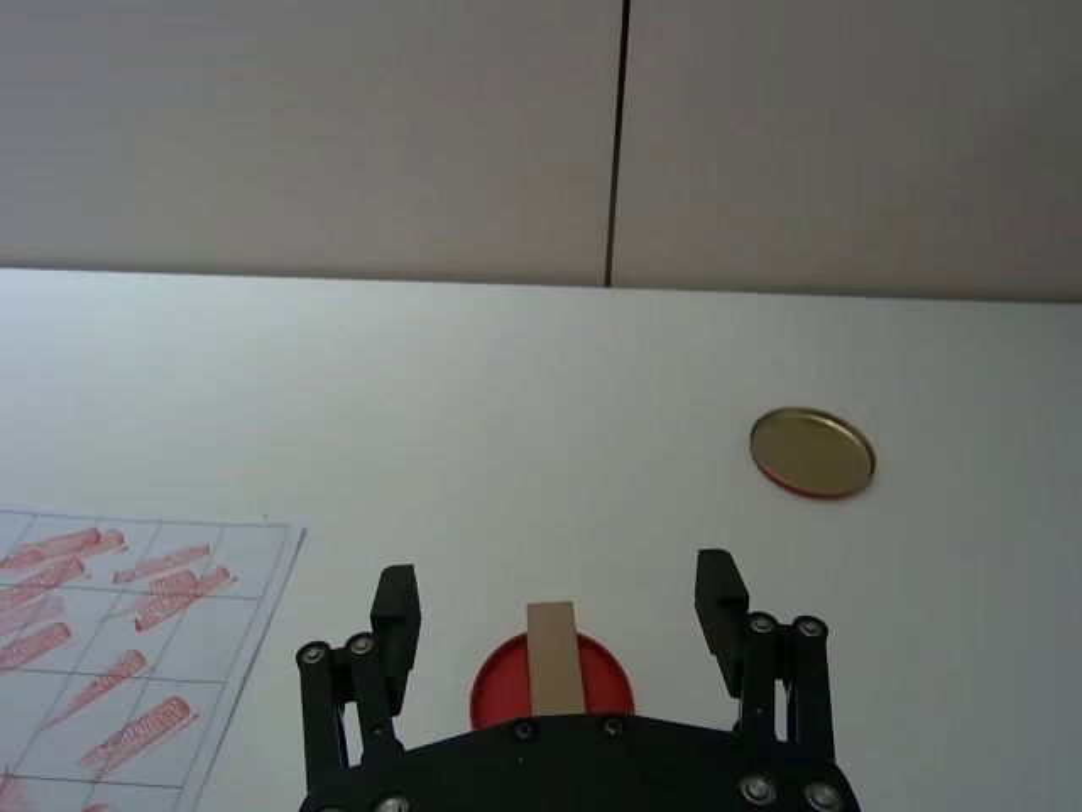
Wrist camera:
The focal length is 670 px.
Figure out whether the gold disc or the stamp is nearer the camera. stamp
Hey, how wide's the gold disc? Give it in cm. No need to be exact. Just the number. 6
